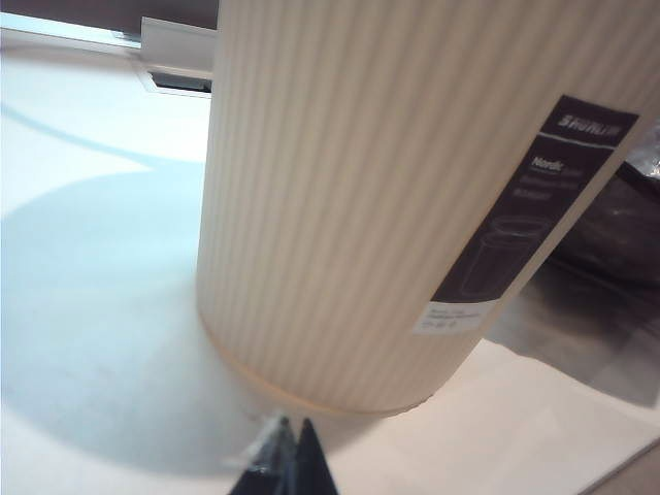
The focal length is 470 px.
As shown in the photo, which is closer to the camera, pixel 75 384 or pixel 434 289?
pixel 434 289

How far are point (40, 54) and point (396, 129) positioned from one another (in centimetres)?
56.7

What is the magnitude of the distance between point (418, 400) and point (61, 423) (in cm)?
18.7

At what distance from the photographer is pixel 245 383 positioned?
26.5 cm

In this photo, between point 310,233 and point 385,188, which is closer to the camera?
point 385,188

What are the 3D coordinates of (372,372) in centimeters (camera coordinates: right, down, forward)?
(1.8, 6.5, 24.4)

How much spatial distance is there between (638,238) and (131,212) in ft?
1.26

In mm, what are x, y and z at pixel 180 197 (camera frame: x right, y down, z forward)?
(-134, -44, 397)

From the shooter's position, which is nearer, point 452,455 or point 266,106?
point 266,106

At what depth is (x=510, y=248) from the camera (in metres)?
0.20

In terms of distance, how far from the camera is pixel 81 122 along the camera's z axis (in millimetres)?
450

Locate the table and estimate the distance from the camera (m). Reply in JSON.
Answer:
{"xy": [103, 257], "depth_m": 0.313}

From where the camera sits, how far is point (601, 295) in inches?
18.93

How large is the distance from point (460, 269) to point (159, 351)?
17.4cm

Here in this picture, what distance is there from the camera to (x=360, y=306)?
21.4 cm

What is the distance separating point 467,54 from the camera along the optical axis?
0.15m

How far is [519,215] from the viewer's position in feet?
0.61

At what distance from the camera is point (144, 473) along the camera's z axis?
210 millimetres
